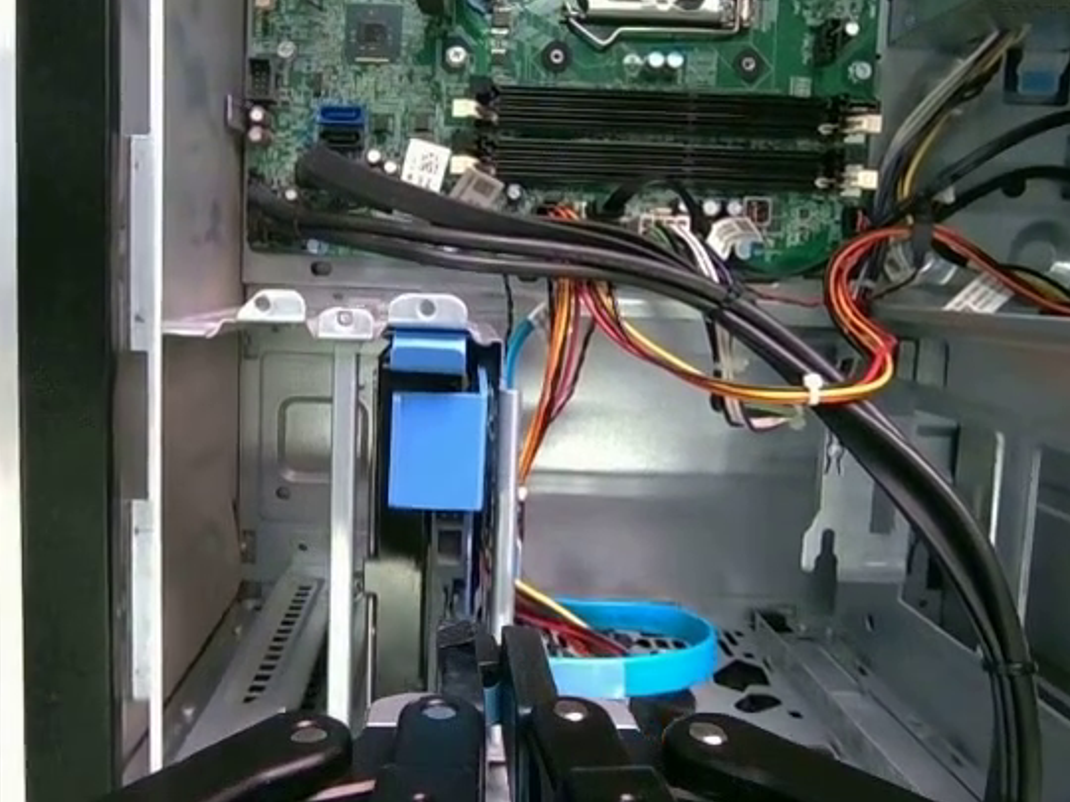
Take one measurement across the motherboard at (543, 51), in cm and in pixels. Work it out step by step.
True size ≈ 24.2 cm
Opposite edges: (249, 38), (875, 66)
Apparent size = sqrt((875 - 249)^2 + (66 - 38)^2) = 627 px
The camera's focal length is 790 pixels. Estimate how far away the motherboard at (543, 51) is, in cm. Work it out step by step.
Distance = focal length * true size / apparent size = 790 * 24.2 / 627 = 30.5 cm
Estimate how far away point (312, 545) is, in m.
0.331
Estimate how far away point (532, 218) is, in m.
0.240
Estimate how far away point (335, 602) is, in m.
0.181
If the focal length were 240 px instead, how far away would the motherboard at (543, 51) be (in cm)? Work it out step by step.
Distance = focal length * true size / apparent size = 240 * 24.2 / 627 = 9.3 cm
